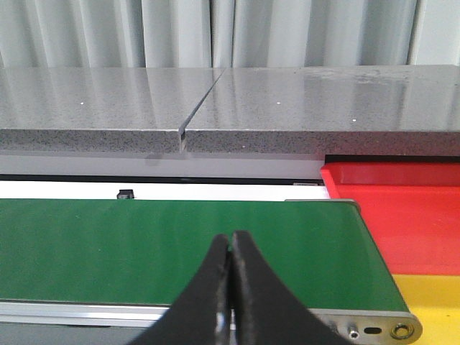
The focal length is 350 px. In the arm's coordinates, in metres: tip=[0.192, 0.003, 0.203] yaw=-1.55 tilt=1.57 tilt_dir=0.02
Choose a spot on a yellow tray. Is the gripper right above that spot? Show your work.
Yellow tray: at (432, 296)
Going straight down, the gripper lands: below the image
Offset right in the image ≈ 0.183 m
Offset up in the image ≈ 0.169 m
Image right, in the arm's axes = (cos(yaw), sin(yaw)) = (cos(-1.55), sin(-1.55)) = (0.021, -1.000)
Image up, in the arm's axes = (-sin(yaw), cos(yaw)) = (1.000, 0.021)
Move = offset right × image right + offset up × image up = 0.183 × (0.021, -1.000) + 0.169 × (1.000, 0.021) = (0.173, -0.179) m
Goal = tip + move = (0.192, 0.003) + (0.173, -0.179) = (0.365, -0.176) m
Length of the move = √(0.173² + (-0.179)²) = 0.249 m
Lined up (within 0.02 m)? 0.249 ≥ 0.02, so no
